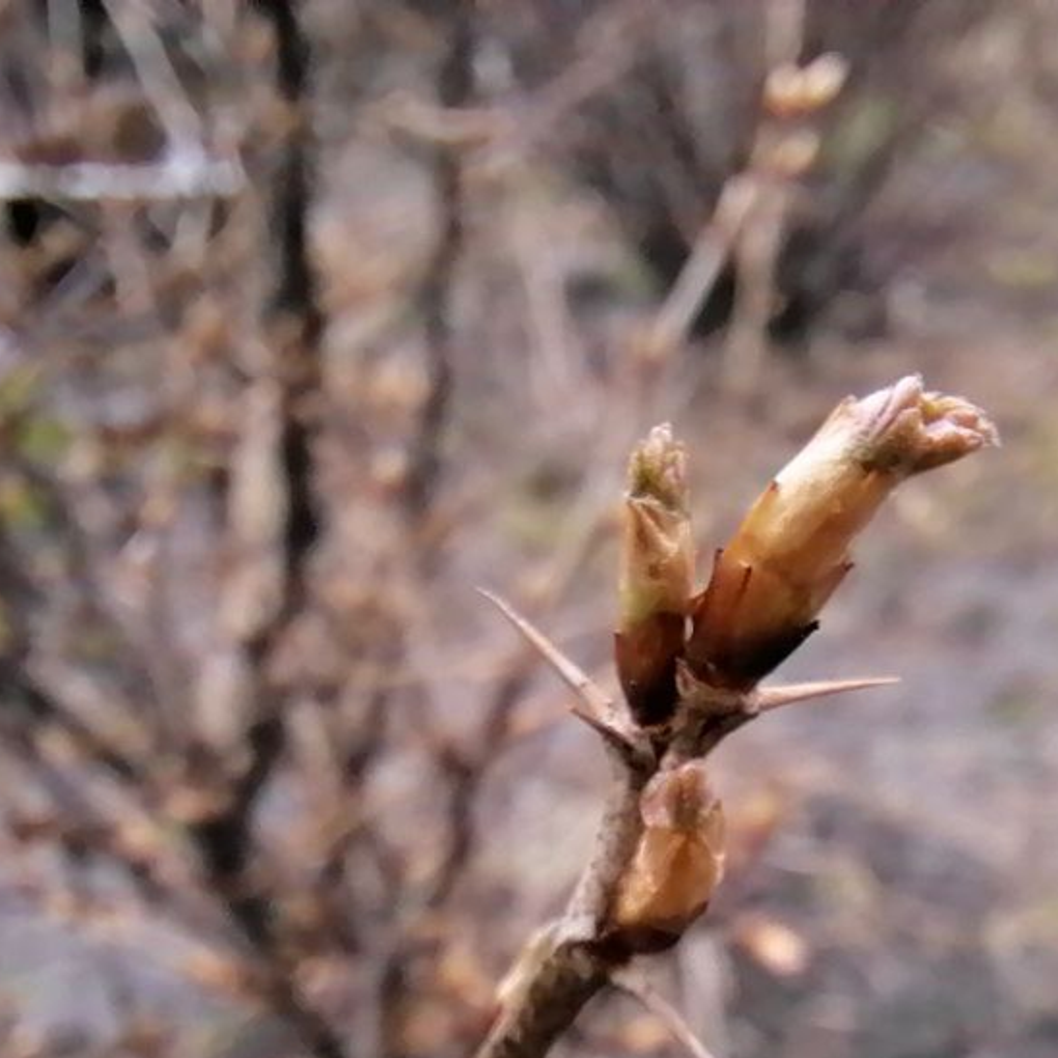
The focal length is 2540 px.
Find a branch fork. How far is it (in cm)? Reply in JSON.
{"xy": [566, 960], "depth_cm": 7.9}
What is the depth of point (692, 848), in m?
0.07
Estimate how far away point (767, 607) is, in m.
0.07
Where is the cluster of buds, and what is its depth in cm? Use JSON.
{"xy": [767, 543], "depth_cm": 6.7}
